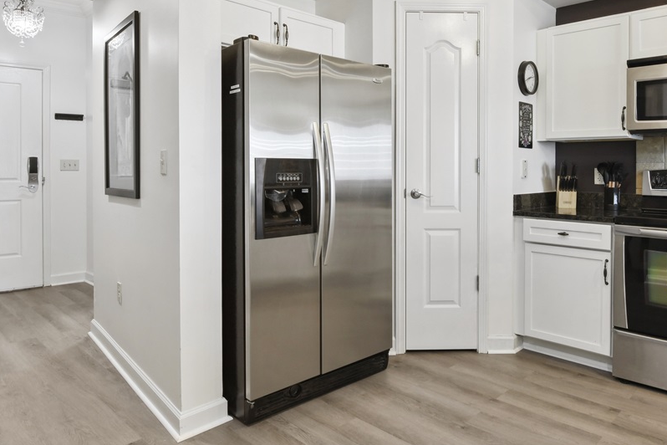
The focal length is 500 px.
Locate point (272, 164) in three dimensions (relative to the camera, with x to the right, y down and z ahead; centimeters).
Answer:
(-29, -29, 248)

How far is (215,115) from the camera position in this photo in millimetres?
2496

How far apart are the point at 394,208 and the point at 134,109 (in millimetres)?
1666

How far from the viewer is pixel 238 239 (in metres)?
2.52

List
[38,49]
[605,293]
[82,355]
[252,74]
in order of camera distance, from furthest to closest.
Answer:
[38,49] → [82,355] → [605,293] → [252,74]

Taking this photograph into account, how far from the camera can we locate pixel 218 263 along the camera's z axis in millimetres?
2571

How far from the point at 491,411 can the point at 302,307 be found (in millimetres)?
1101

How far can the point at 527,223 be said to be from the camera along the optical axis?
3.23 metres

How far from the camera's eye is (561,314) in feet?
10.2

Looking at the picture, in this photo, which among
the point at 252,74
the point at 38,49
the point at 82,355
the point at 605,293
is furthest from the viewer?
the point at 38,49

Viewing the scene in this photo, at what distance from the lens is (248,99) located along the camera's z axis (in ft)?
7.80

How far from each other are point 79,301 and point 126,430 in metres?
2.71

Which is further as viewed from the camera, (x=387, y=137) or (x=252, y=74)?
(x=387, y=137)

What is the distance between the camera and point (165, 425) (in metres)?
2.58

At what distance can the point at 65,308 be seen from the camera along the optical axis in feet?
15.4

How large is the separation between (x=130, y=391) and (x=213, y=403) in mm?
672

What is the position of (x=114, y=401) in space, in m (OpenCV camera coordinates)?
(-1.14, 0.93, 2.87)

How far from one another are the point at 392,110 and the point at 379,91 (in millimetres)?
249

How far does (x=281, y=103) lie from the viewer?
248 centimetres

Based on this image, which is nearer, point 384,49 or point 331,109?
point 331,109

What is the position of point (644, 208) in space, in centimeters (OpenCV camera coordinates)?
(208, -9, 312)

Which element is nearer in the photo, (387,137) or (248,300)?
(248,300)

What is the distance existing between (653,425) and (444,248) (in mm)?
1513
